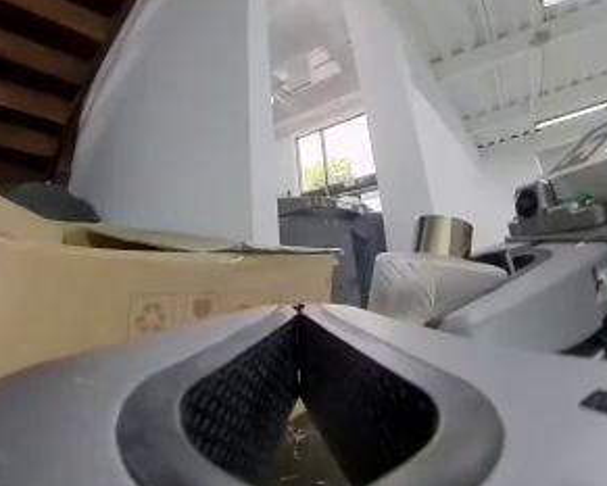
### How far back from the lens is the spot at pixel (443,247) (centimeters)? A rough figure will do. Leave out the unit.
15

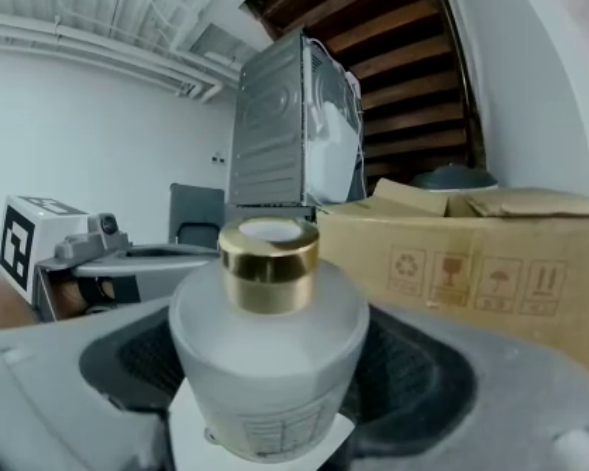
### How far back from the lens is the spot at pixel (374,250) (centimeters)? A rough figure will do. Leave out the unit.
32

